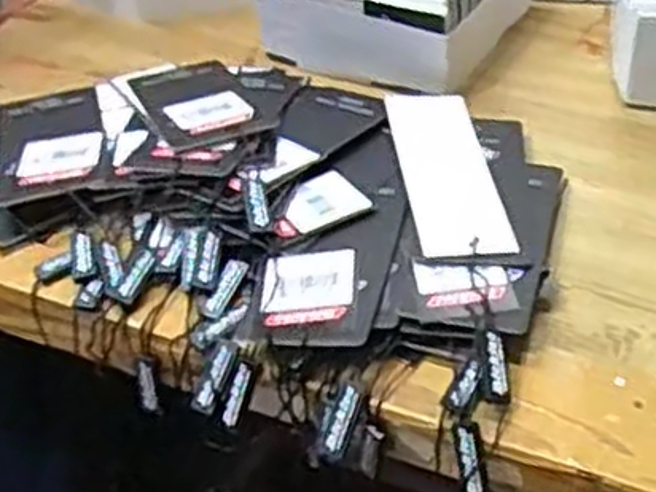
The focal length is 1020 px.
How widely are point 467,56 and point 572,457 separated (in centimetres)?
23.4

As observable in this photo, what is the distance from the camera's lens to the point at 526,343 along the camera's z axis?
37.8cm

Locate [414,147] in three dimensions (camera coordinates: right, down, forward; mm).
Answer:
(40, -45, 458)

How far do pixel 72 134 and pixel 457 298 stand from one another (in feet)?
0.703

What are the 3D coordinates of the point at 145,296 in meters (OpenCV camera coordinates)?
(-0.071, 0.020, 0.420)

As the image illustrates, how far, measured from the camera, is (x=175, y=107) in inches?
19.17

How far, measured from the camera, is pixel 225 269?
418mm

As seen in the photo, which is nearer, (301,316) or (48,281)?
(301,316)

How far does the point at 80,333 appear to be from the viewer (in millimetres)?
421

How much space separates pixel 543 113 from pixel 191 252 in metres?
0.188

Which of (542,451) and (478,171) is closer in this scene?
(542,451)

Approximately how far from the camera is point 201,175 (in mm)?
438

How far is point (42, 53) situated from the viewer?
586mm

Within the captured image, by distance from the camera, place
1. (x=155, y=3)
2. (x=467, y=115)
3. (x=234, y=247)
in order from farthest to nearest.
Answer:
(x=155, y=3) > (x=467, y=115) > (x=234, y=247)

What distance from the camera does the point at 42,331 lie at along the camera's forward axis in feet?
1.422

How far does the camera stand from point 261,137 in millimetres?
464

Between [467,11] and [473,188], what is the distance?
11.3cm

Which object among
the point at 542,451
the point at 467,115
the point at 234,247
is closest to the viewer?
the point at 542,451

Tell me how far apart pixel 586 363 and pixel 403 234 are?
0.301ft

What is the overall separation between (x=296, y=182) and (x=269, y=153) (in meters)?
0.019

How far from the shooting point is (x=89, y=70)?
1.868 feet

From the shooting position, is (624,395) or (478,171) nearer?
(624,395)

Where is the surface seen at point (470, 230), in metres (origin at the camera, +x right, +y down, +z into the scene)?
(0.058, -0.006, 0.407)
